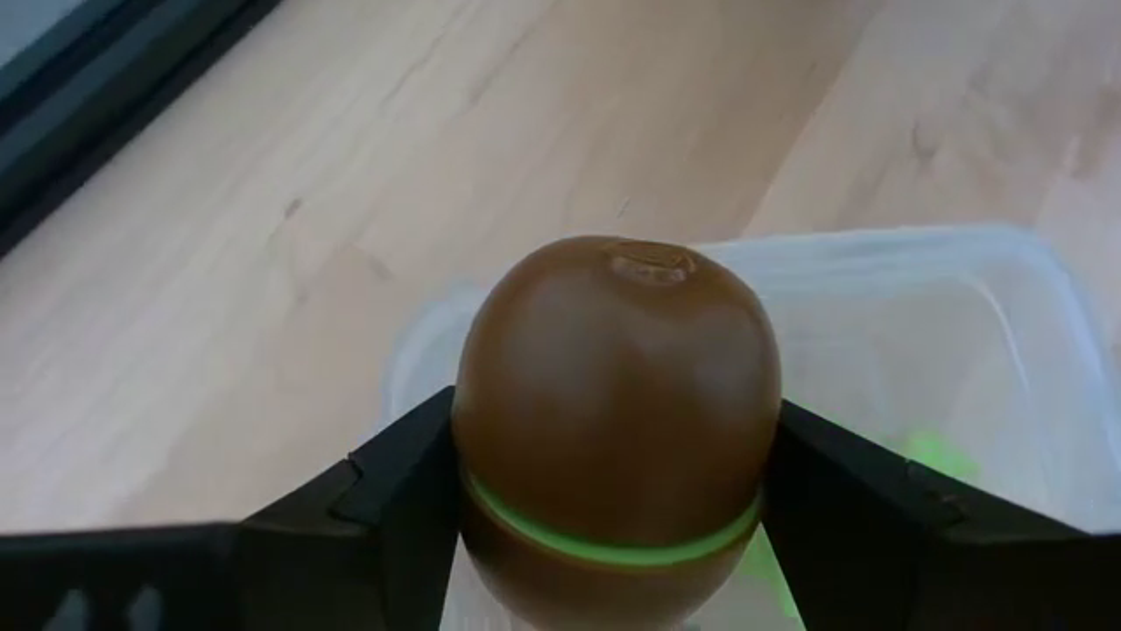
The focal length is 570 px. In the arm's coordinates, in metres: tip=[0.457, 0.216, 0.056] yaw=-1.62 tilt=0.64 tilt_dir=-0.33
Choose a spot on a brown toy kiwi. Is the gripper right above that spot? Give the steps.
Brown toy kiwi: pixel (617, 405)
Going straight down, the gripper lands at: (617, 420)
Error right in the picture ≈ -0.010 m
Error up in the picture ≈ -0.001 m
Picture right, in the arm's axes = (cos(yaw), sin(yaw)) = (cos(-1.62), sin(-1.62)) = (-0.049, -0.999)
Picture up, in the arm's axes = (-sin(yaw), cos(yaw)) = (0.999, -0.049)
Move = error right × picture right + error up × picture up = -0.010 × (-0.049, -0.999) + (-0.001) × (0.999, -0.049) = (-0.001, 0.010) m
Target = tip + move = (0.457, 0.216) + (-0.001, 0.010) = (0.456, 0.226) m
Length of the move = √((-0.001)² + 0.010²) = 0.010 m
Lined up (within 0.02 m)? 0.010 < 0.02, so yes
